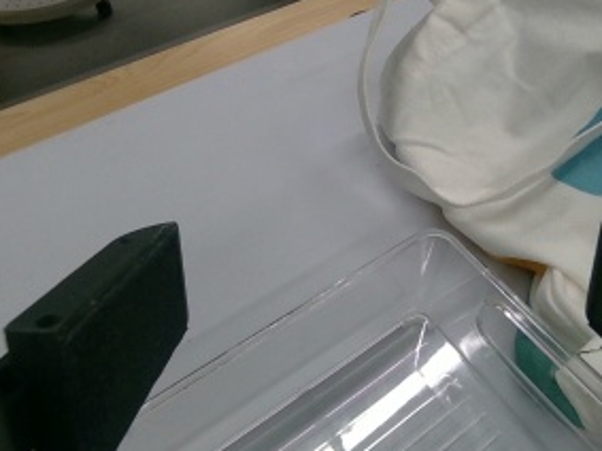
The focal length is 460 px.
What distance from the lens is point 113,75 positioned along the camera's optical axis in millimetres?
445

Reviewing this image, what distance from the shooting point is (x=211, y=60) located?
44.8cm

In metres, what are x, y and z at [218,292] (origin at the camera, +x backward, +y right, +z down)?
(-0.271, -0.047, 0.038)

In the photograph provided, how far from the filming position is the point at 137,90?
0.427 metres

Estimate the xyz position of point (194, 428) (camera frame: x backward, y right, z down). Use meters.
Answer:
(-0.226, -0.050, 0.097)

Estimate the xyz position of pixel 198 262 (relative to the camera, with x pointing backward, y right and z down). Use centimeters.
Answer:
(-28.5, -6.1, 2.2)

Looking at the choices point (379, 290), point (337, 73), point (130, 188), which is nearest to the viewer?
point (379, 290)

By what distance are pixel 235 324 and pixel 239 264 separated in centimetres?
3.9

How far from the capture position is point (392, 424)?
0.217 m

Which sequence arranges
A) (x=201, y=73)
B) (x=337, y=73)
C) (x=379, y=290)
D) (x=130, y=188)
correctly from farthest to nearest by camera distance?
(x=201, y=73) → (x=337, y=73) → (x=130, y=188) → (x=379, y=290)

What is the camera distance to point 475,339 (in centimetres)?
23.8

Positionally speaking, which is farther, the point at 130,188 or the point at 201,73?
the point at 201,73

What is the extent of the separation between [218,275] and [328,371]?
0.088 metres

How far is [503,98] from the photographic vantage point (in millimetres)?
277

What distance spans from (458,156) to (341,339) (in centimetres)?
13.2

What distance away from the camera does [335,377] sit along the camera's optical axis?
233 mm

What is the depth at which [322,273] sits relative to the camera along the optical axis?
0.272 meters

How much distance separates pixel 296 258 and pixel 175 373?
0.091m

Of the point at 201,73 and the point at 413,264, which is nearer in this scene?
the point at 413,264

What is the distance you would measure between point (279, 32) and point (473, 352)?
0.371 m

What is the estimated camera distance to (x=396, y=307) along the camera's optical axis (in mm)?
254

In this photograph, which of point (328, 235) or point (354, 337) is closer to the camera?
point (354, 337)

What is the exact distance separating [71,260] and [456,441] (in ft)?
0.794
